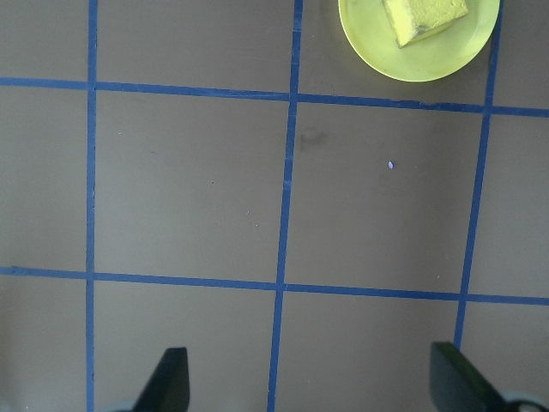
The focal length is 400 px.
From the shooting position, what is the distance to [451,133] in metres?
0.485

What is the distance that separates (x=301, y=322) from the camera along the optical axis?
20.45 inches

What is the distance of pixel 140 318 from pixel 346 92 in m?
0.390

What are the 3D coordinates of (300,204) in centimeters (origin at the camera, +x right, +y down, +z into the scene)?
(2.8, -0.1, 49.8)

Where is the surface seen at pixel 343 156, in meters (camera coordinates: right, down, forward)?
(0.081, -0.060, 0.489)

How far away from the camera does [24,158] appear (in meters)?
0.490

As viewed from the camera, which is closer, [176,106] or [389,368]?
[176,106]

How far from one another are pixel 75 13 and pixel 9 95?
128mm

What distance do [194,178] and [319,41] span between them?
0.224 metres

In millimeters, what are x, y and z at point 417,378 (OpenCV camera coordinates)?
(187, 232, 531)

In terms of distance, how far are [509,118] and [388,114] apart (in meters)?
0.149

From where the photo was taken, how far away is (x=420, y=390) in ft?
1.748

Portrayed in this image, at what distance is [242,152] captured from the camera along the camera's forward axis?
48.9cm

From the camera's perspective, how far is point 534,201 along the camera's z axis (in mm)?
497

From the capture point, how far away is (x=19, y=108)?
482 millimetres

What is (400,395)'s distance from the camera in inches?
21.02

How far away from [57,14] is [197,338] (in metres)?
0.434

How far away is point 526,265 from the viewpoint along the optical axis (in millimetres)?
508

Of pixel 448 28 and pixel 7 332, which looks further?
pixel 7 332

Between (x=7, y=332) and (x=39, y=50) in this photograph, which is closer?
(x=39, y=50)

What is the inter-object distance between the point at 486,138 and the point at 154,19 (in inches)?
16.73
